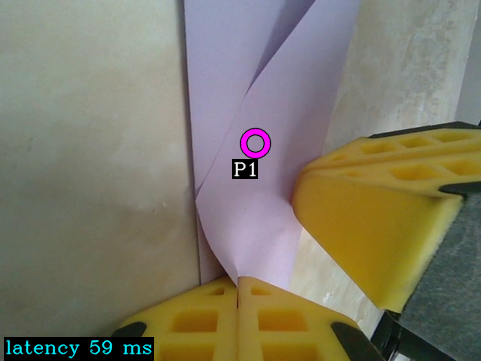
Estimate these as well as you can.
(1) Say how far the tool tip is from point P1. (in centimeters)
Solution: around 4.7 cm
